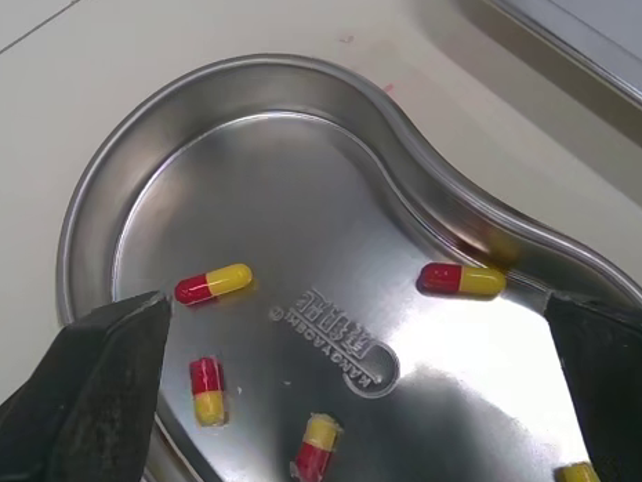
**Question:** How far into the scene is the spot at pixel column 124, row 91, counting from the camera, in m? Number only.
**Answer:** 0.206

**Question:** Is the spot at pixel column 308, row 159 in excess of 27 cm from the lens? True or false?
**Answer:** False.

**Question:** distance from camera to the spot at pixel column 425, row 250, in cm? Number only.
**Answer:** 15.5

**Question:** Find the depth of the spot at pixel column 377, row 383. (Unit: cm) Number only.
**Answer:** 14.7

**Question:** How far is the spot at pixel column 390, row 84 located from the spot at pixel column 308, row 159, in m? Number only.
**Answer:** 0.042

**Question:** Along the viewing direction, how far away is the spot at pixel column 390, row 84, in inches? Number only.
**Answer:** 7.5

